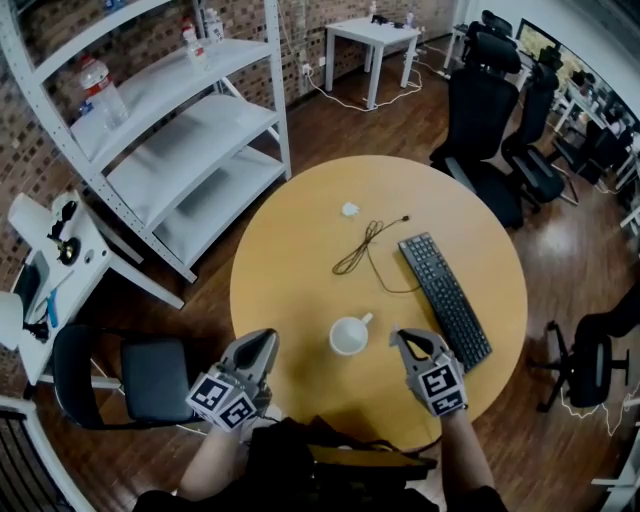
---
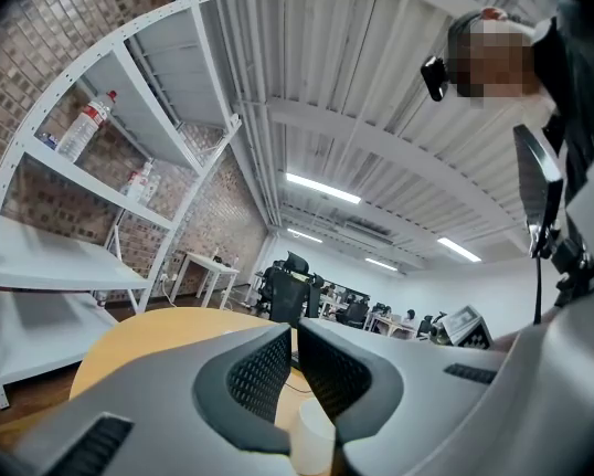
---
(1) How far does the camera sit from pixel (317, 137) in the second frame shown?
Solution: 7.3 ft
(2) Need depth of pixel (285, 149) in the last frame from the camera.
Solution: 8.9 ft
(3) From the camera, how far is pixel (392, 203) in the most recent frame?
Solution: 10.0 ft
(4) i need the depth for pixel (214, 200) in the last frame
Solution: 7.3 ft
